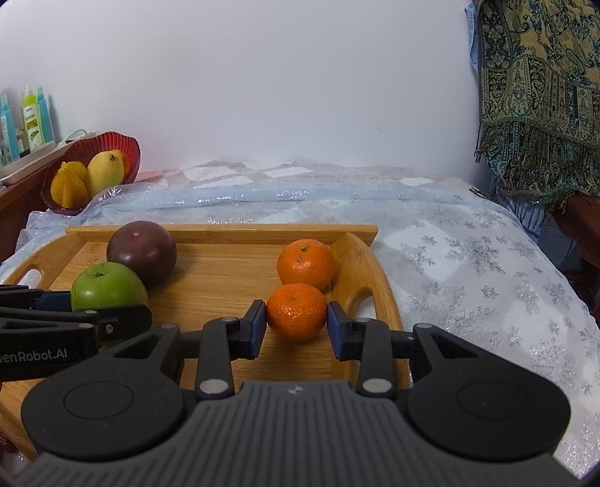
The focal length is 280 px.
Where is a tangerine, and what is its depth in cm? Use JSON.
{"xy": [296, 308], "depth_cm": 13.4}
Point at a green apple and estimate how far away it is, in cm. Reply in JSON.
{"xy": [107, 283], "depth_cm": 14.3}
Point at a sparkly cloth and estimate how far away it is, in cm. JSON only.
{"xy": [463, 269], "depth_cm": 23.5}
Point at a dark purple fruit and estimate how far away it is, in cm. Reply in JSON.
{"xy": [142, 245], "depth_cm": 19.6}
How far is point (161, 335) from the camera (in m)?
0.079
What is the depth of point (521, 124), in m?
0.339
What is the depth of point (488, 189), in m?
0.561
